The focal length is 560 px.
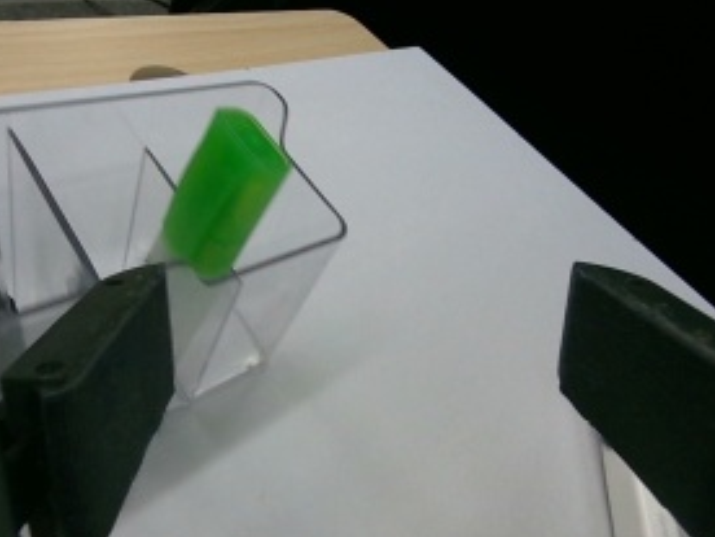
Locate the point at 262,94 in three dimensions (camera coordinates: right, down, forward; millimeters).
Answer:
(-33, -60, 192)

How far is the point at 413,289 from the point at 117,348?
0.798ft

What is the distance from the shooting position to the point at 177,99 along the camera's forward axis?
0.17 meters

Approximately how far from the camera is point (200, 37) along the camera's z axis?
1.405 feet

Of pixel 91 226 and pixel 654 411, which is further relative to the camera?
pixel 91 226

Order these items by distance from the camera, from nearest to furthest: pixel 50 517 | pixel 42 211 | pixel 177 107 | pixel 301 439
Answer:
pixel 50 517, pixel 42 211, pixel 177 107, pixel 301 439

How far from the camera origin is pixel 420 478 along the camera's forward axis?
0.24m

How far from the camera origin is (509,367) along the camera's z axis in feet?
0.99

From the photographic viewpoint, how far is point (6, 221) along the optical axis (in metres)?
0.15

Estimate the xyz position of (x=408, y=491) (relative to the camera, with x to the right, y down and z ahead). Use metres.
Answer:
(0.020, 0.091, 0.232)

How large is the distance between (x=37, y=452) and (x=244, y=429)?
0.16m

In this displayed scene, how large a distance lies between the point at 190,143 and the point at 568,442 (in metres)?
0.23

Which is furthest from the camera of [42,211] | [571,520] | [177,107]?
[571,520]

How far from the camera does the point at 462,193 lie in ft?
1.28

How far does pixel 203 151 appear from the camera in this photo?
0.14 metres

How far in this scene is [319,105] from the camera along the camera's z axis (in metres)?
0.39

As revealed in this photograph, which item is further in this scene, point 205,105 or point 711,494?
point 205,105

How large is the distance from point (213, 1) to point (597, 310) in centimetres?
149.5

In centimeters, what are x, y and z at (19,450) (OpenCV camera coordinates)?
(-3.8, 2.0, 6.0)

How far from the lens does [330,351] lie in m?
0.26

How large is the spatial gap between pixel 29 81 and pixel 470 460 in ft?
1.06

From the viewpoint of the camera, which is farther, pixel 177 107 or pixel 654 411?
pixel 177 107

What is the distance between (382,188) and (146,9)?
1.64 meters
